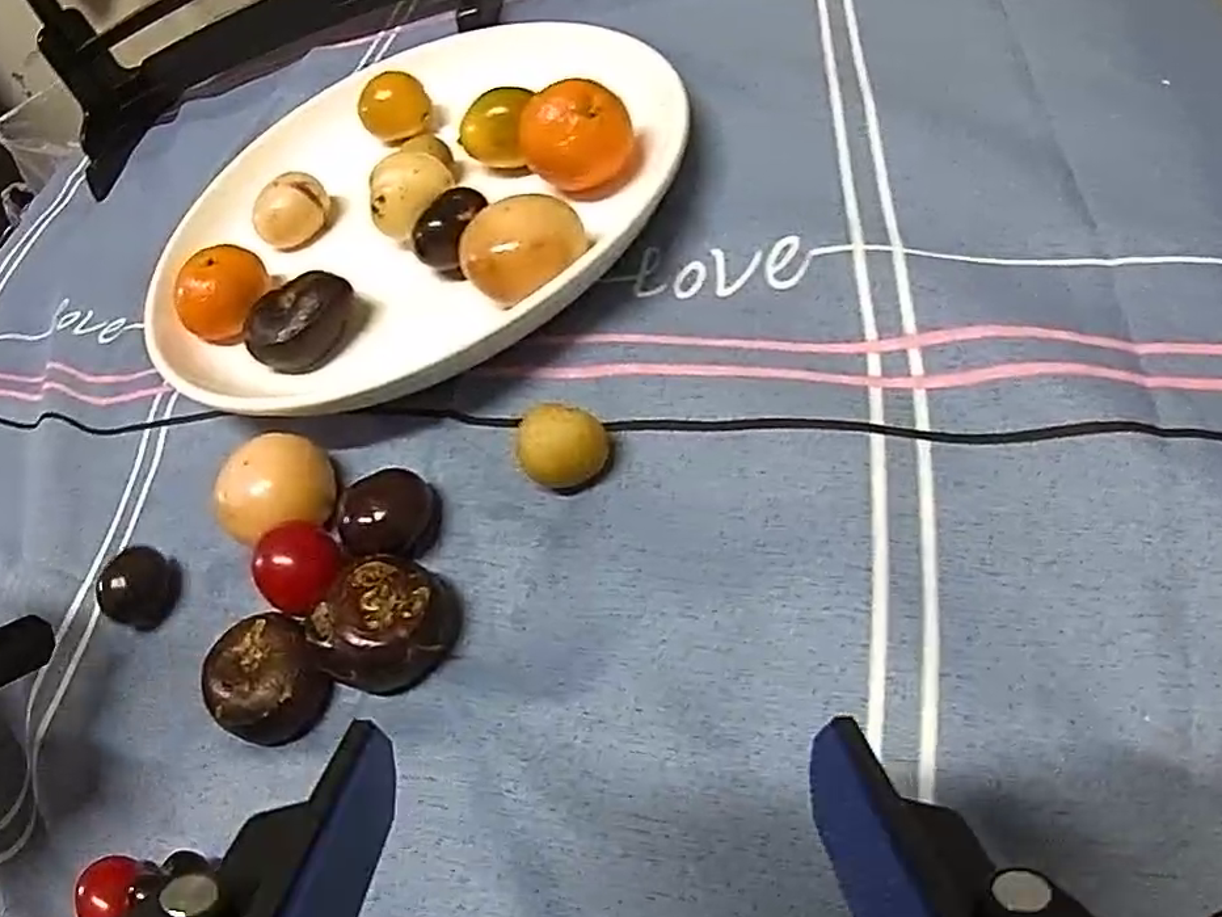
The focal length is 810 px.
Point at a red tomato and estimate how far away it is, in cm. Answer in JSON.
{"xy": [294, 566], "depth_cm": 23.7}
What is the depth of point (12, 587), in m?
0.31
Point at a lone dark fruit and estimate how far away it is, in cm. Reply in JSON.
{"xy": [137, 585], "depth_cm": 26.6}
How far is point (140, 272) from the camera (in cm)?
42.3
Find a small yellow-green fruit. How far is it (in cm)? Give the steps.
Location: (563, 444)
Opposite edges: (514, 435), (611, 463)
Span in pixels = sqrt((611 - 514)^2 + (463 - 435)^2) = 101 px
Physical span ≈ 3.0 cm
Depth = focal length * physical span / span in pixels = 810 * 3.0 / 101 = 24.1 cm
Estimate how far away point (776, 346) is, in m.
0.25
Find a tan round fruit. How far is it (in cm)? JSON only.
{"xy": [274, 487], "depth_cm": 25.4}
